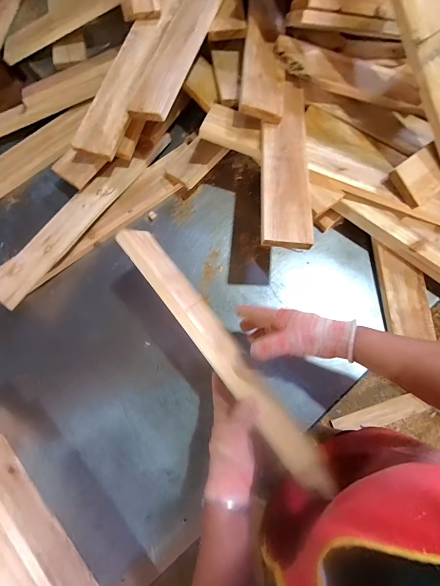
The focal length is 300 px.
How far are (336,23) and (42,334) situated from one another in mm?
854

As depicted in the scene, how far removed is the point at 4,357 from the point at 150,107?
0.574 metres

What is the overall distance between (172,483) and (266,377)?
0.256 metres

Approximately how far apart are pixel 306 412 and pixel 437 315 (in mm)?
1173

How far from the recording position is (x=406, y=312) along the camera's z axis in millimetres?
573

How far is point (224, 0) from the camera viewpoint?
2.077 feet

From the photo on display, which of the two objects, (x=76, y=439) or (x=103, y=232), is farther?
(x=103, y=232)

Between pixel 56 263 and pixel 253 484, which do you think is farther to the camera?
pixel 56 263

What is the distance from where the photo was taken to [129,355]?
0.595 m

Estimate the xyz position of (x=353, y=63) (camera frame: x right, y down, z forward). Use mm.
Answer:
(274, -470, 605)

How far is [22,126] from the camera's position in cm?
73.1

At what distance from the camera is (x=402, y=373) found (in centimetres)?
36.9

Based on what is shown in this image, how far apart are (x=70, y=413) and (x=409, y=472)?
1.841ft

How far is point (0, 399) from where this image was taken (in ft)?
1.928

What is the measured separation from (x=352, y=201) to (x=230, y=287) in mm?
293

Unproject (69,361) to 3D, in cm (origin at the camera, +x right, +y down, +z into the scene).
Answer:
(-30.3, 13.9, 59.5)

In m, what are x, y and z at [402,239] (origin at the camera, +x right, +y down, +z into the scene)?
(0.348, -0.102, 0.563)

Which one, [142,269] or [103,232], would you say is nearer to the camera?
[142,269]

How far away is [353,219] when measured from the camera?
60.3cm

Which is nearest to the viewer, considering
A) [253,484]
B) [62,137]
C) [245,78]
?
[253,484]

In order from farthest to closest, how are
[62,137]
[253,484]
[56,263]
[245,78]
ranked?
1. [62,137]
2. [56,263]
3. [245,78]
4. [253,484]

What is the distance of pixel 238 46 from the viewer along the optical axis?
64.4 centimetres

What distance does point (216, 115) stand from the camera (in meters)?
0.563
